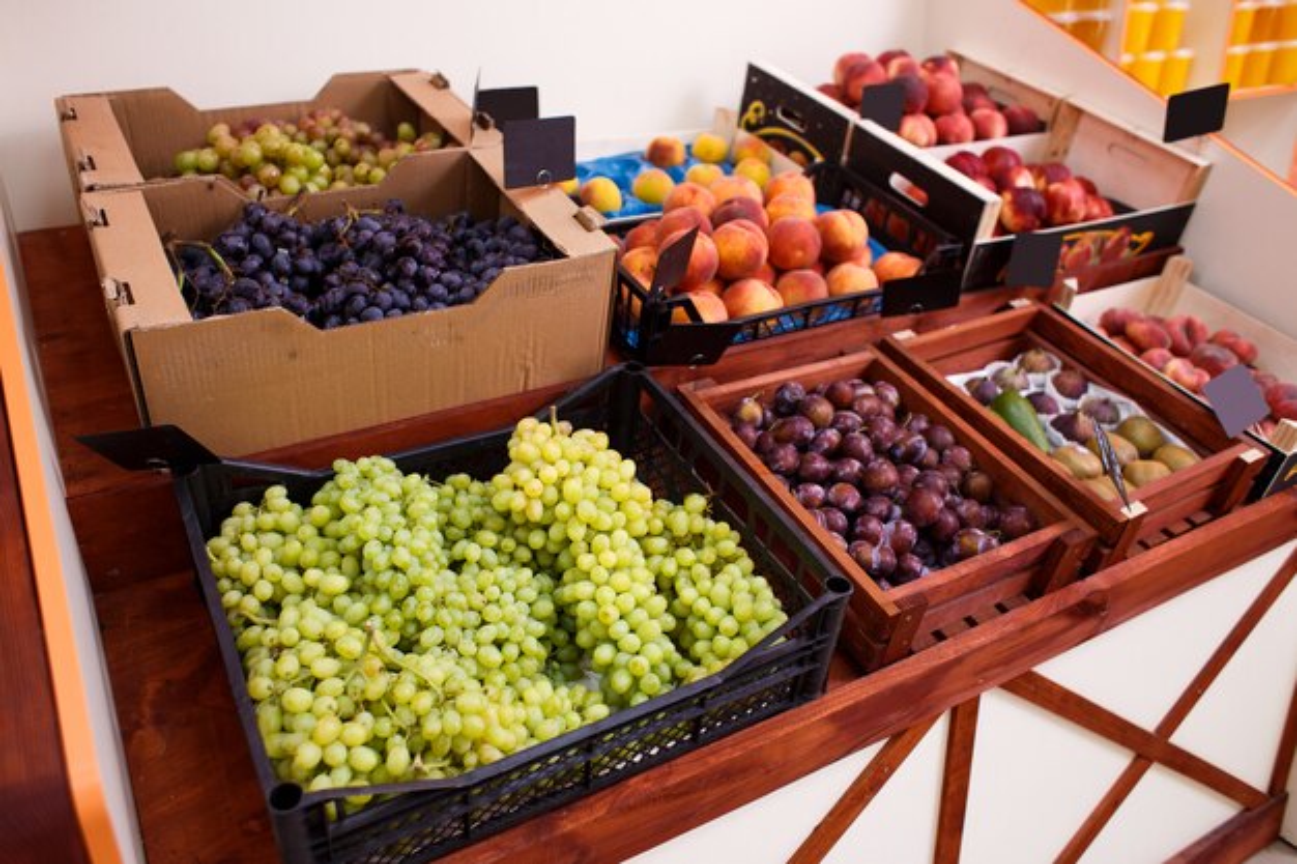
Q1. Estimate, in the real 3D scene, the distance from the wooden crate seen at [941, 587] to the cardboard box seen at [355, 359]. [cm]
A1. 59 centimetres

Q2. depth from camera for the wooden crate seen at [941, 587]
[cm]
A2. 136 centimetres

Q3. Is the pile of peaches seen at [759, 247] at a shallower depth than the cardboard box seen at [355, 359]? Yes or no?
A3. no

Q4. Now find how far pixel [846, 131] is from the pile of peaches seen at [759, 247]. [cm]
A4. 35 centimetres

Q5. What's the distance to pixel [208, 25] from the camera position (cm)?
A5. 172 centimetres

Q6. Say the depth of pixel [846, 131]. [cm]
A6. 195 centimetres

